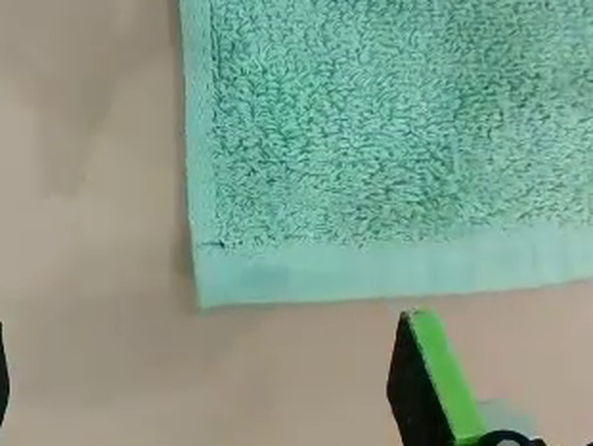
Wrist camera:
the surface at column 391, row 52 to the surface at column 243, row 414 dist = 11 centimeters
depth reading for the surface at column 6, row 221 = 16 centimeters
dist the surface at column 322, row 12 to the surface at column 113, row 27 = 5 centimeters
estimated 3D distance, the surface at column 389, row 0 to the surface at column 140, row 328 = 11 centimeters
range to the surface at column 243, row 414 = 20 centimeters
distant one of the surface at column 113, row 27, the surface at column 140, row 328 = the surface at column 140, row 328
